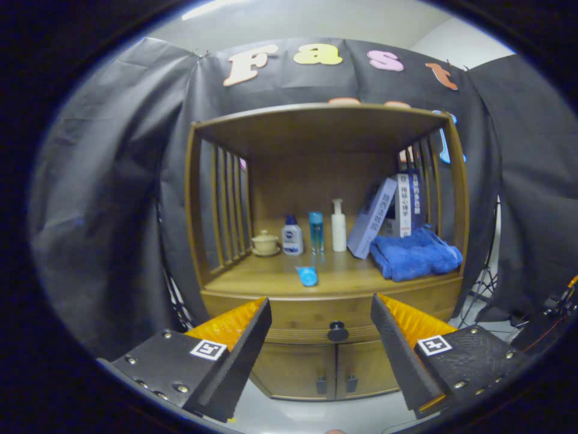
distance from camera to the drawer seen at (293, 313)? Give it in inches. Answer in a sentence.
The drawer seen at (293, 313) has a depth from the camera of 12.7 in.

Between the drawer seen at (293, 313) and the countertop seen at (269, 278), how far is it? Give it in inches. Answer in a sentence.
The straight-line distance between the countertop seen at (269, 278) and the drawer seen at (293, 313) is 4.6 in.

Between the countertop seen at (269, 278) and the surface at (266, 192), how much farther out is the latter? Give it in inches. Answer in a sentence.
The additional distance from the camera to the surface at (266, 192), beyond the countertop seen at (269, 278), is 11.3 in.

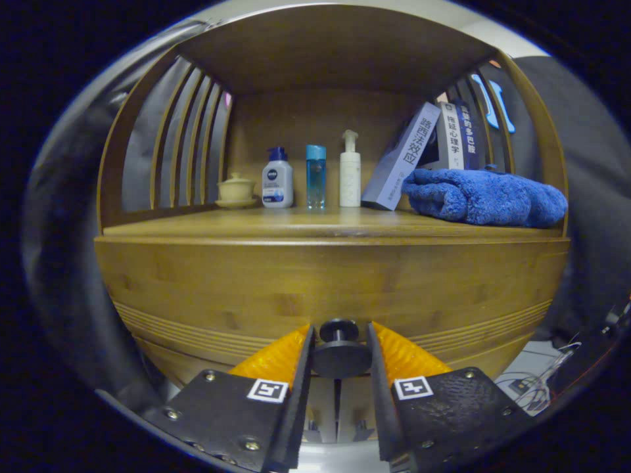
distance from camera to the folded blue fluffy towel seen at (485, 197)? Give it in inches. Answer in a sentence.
The folded blue fluffy towel seen at (485, 197) has a depth from the camera of 5.6 in.

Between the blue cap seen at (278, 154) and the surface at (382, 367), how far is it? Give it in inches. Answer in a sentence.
The straight-line distance between the surface at (382, 367) and the blue cap seen at (278, 154) is 17.1 in.

